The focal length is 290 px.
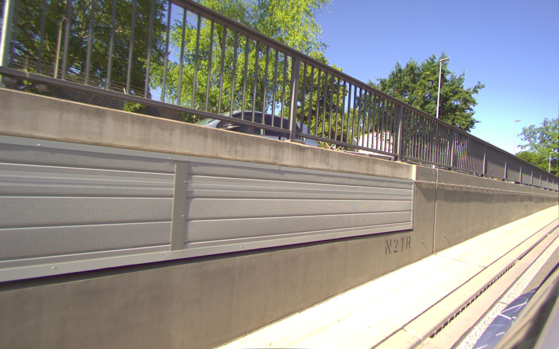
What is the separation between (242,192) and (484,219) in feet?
24.6

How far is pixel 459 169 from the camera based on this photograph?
20.8ft

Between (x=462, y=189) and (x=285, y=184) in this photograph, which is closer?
(x=285, y=184)

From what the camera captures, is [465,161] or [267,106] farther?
[465,161]

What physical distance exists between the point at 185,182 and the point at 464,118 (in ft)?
126

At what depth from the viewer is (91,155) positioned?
71.0 inches

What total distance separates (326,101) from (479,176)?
5.38 m

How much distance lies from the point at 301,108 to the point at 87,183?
2155mm

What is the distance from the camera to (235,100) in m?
2.73

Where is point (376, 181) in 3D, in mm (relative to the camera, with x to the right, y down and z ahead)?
(1363, 136, 3937)

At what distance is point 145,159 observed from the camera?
201 cm

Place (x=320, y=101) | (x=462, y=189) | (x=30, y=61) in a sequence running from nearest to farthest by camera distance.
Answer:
(x=30, y=61), (x=320, y=101), (x=462, y=189)

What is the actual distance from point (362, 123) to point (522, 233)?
634 centimetres

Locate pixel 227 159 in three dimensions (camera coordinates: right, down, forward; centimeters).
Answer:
(-41, -9, 244)

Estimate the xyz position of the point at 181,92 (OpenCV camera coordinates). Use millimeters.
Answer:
(-777, -630, 2391)

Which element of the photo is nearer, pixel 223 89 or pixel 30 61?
pixel 30 61

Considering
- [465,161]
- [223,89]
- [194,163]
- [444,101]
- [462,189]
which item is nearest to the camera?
[194,163]

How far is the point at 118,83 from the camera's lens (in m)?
2.05

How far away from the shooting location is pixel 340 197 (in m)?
3.44

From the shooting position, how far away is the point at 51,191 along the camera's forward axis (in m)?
1.68

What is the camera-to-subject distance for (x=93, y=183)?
182 cm

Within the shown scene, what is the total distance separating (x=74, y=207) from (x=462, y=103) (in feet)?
127

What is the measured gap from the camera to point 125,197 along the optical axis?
1944mm
